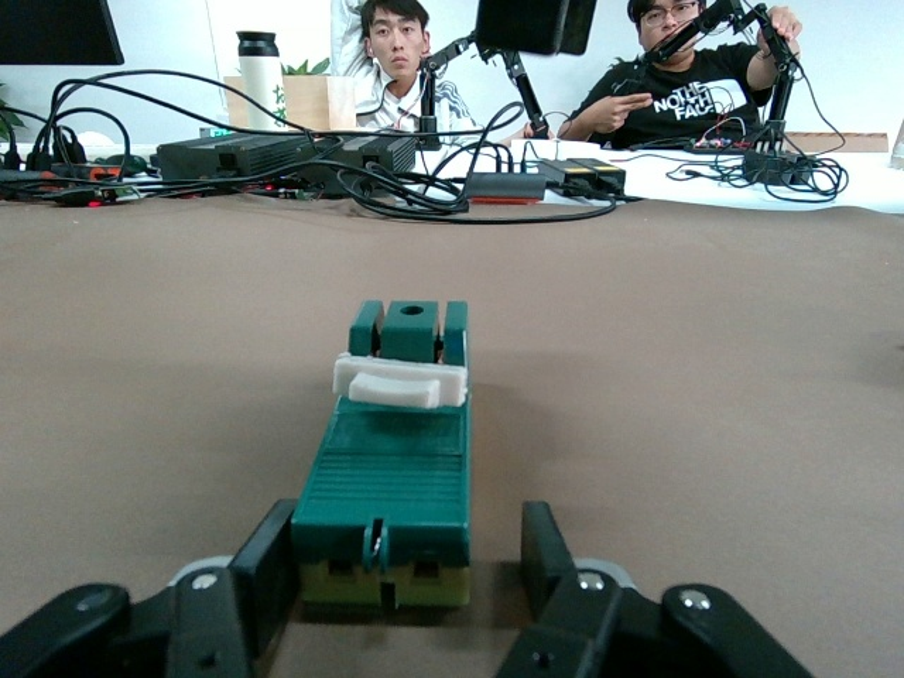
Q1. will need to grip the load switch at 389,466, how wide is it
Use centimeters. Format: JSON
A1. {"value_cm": 4.3}

